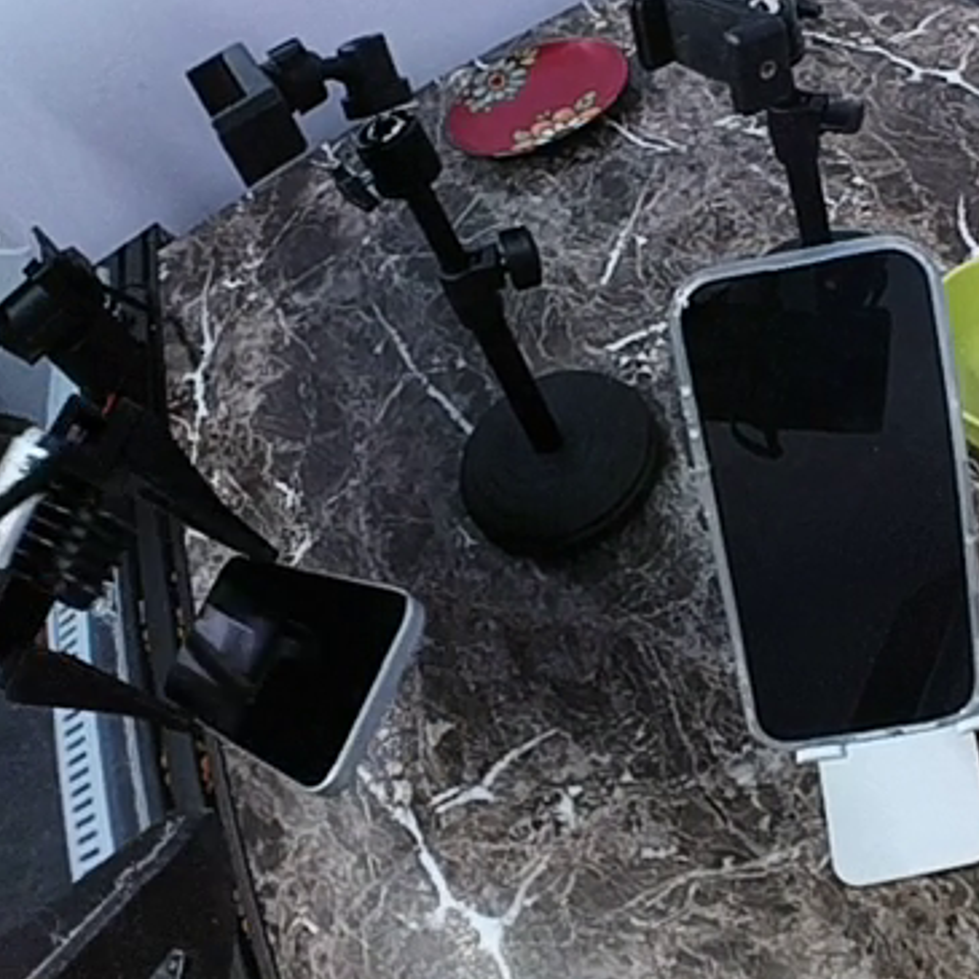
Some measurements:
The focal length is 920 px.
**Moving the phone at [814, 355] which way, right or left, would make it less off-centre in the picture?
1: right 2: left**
2

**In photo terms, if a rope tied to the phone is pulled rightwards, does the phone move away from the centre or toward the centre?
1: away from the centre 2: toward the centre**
1

